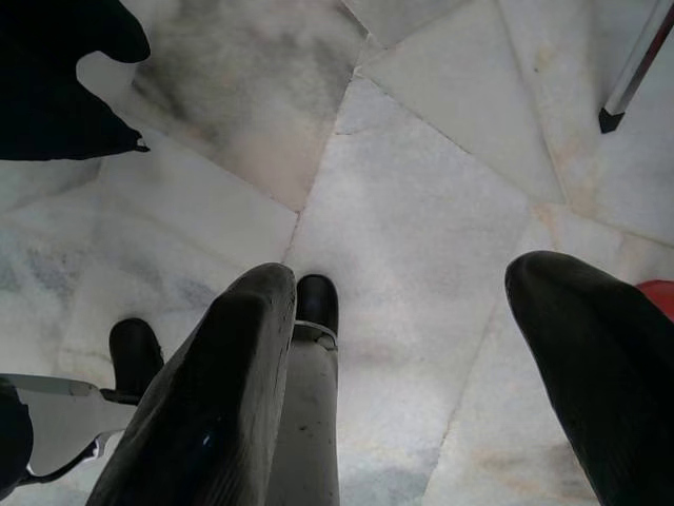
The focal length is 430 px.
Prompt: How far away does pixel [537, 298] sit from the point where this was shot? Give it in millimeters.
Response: Somewhere near 88 mm.

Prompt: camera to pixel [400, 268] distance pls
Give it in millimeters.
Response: Depth: 629 mm.

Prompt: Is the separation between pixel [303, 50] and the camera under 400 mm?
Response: No.

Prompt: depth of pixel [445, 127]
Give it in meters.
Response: It's 0.623 m away.

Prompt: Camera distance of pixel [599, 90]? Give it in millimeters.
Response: 618 mm from the camera.

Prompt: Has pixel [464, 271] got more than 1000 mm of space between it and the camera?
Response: No.

